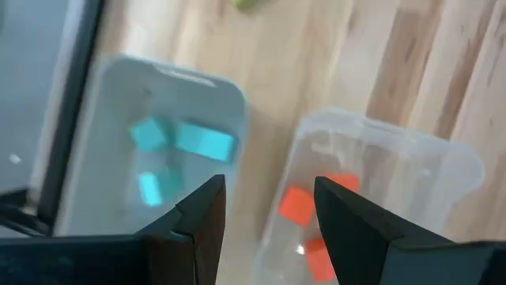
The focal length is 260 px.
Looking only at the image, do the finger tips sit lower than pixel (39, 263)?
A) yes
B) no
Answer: B
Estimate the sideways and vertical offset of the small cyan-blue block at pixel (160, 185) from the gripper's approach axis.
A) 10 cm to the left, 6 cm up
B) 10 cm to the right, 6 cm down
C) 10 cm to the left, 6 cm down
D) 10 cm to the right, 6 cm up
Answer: C
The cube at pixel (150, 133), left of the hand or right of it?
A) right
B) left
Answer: B
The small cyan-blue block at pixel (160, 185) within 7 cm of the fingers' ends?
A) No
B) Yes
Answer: A
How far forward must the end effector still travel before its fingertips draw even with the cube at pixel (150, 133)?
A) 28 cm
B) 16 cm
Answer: B
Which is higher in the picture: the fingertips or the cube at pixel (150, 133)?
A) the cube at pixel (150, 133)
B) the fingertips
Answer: A
